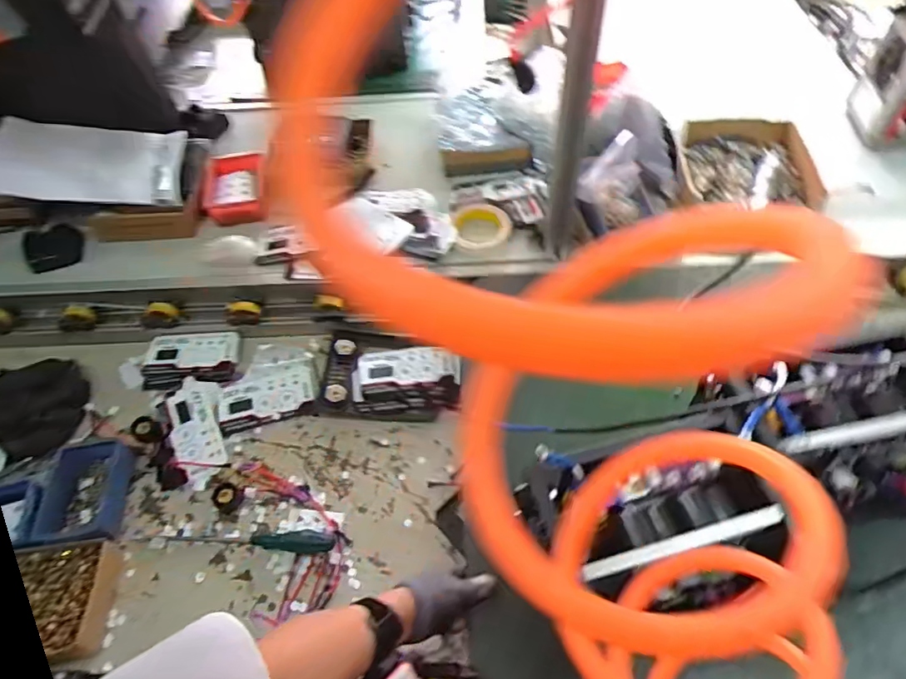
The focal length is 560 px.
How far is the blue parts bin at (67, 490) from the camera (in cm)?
79.3
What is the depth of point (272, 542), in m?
0.749
